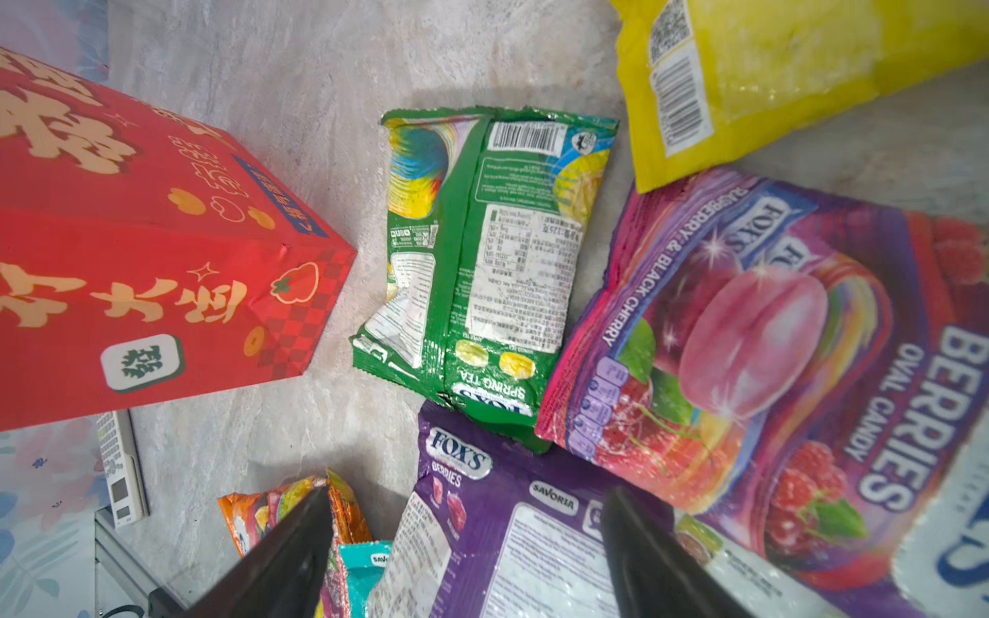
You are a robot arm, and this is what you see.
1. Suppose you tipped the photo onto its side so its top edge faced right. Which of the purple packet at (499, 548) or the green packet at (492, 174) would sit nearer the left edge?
The purple packet
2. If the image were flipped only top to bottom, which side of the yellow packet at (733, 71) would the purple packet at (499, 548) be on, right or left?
Left
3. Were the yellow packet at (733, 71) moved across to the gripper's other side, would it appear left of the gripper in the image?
Yes
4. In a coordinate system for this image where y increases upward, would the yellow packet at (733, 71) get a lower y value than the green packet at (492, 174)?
No
